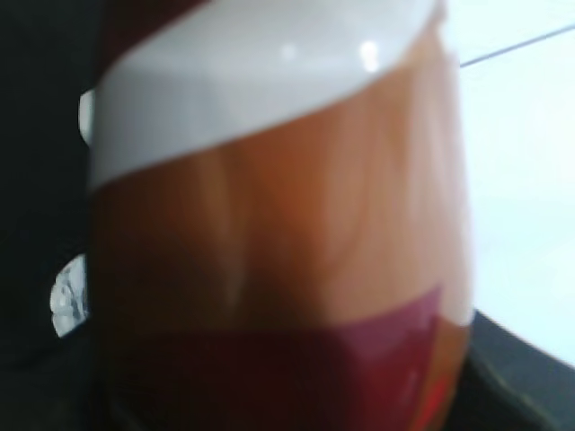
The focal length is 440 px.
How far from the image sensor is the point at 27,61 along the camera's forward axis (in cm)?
22.2

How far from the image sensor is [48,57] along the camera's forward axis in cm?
23.5

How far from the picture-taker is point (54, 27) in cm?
24.6

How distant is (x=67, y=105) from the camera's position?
0.777ft

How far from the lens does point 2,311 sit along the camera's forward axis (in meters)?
0.167

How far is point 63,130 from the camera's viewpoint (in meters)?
0.228

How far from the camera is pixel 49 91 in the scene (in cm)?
22.8

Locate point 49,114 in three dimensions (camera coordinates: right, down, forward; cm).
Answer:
(-12.0, -4.3, 22.3)

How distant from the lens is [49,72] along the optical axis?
0.762 ft

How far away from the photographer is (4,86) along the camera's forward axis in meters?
0.205
